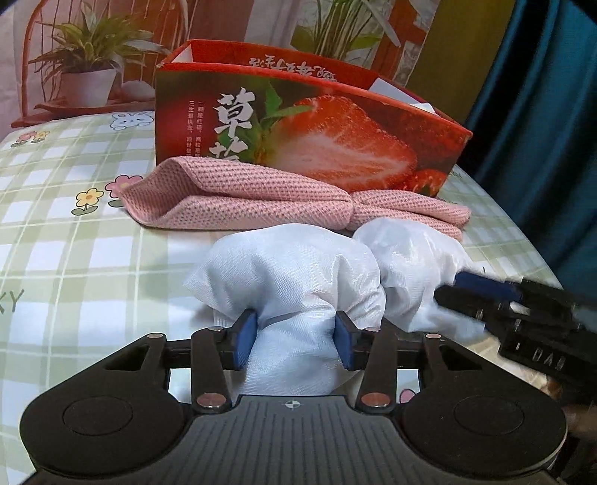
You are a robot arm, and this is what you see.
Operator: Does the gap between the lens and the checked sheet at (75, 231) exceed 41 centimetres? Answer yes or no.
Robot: No.
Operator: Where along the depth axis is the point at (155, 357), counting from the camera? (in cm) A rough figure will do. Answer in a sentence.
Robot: Seen from the camera, the point at (155, 357) lies at a depth of 8 centimetres.
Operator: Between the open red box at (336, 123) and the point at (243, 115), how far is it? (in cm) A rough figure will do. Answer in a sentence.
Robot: The vector from the point at (243, 115) to the open red box at (336, 123) has a length of 7 centimetres.
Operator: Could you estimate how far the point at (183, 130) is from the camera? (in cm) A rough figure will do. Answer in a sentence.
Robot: The point at (183, 130) is at a depth of 18 centimetres.
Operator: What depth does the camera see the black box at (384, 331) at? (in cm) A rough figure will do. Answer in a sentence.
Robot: I can't find the black box in this picture.
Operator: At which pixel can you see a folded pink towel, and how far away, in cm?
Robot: (239, 198), 21 centimetres
